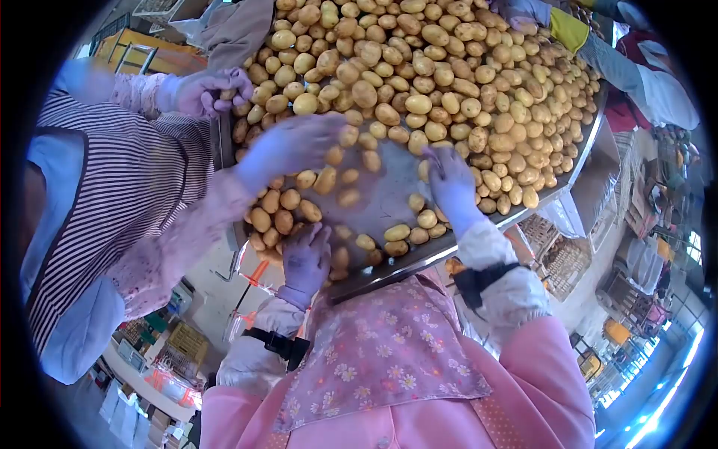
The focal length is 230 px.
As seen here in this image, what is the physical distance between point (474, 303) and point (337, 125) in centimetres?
35.6

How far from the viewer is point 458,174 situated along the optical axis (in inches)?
13.44

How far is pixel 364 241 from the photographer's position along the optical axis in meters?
0.497

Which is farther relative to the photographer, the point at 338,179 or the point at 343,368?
the point at 338,179

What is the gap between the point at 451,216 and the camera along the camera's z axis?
363 millimetres

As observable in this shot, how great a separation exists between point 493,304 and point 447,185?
0.205 metres

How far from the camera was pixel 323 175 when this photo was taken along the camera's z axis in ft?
1.421

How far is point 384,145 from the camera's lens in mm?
444

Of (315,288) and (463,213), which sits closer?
(463,213)

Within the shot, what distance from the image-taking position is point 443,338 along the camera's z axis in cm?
27.9

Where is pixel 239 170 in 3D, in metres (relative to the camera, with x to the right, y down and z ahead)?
(-0.169, -0.087, 0.256)

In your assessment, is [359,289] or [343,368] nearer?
[343,368]

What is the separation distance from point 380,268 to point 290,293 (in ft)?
0.738

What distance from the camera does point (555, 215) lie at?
57.8 cm

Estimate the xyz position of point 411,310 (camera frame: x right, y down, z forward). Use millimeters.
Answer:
(65, 112, 340)

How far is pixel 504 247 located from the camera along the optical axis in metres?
0.322

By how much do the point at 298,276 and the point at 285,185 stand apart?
0.638 feet

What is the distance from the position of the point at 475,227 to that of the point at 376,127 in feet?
0.863

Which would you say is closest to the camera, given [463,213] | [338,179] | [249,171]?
[249,171]

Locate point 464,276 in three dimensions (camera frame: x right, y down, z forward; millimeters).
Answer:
(155, 64, 351)

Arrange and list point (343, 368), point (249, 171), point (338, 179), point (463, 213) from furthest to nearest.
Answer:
point (338, 179) → point (463, 213) → point (249, 171) → point (343, 368)

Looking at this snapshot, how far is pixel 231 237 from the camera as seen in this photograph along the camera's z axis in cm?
41.7

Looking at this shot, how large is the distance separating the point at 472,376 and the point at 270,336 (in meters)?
0.320
